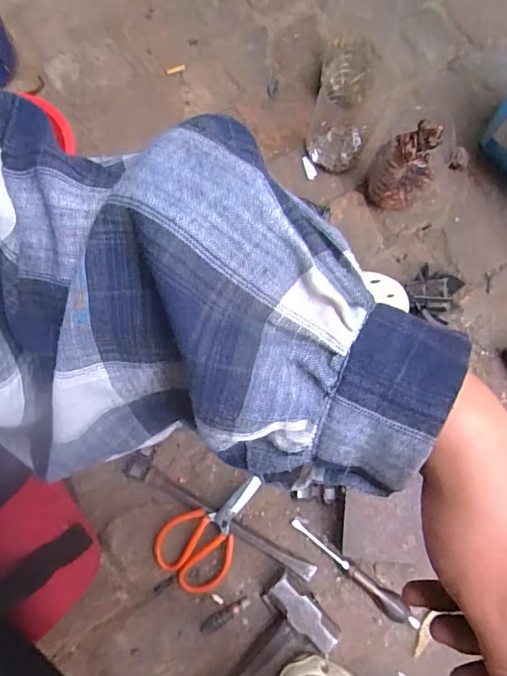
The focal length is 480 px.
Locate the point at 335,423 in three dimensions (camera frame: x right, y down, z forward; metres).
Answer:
(0.032, 0.033, 0.187)

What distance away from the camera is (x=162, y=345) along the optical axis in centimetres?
20.2

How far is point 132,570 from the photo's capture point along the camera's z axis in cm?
67.4

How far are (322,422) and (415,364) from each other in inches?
1.70

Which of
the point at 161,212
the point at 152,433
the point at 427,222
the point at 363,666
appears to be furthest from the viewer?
the point at 427,222

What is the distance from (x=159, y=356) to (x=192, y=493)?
536 millimetres

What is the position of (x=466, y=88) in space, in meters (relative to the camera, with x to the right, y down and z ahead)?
(0.373, -0.436, 0.838)

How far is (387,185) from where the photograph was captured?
0.732 meters

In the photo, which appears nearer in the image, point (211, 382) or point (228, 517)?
point (211, 382)

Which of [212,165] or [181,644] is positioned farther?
[181,644]

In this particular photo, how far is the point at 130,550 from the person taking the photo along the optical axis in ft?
2.220

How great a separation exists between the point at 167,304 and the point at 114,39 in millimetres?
877

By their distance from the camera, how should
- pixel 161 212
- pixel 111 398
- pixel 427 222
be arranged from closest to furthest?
pixel 161 212, pixel 111 398, pixel 427 222

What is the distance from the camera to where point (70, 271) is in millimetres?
193

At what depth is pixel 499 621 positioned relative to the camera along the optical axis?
0.585 feet

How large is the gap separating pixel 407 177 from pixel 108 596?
29.05 inches

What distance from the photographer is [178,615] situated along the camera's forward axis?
0.662 m

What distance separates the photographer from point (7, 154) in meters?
0.206

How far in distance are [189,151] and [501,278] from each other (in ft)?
2.327

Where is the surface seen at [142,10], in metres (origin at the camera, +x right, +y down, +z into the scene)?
(-0.199, -0.586, 0.858)

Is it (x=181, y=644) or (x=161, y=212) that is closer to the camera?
(x=161, y=212)

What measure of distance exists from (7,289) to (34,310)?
0.022 m

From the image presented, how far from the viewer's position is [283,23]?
2.827ft
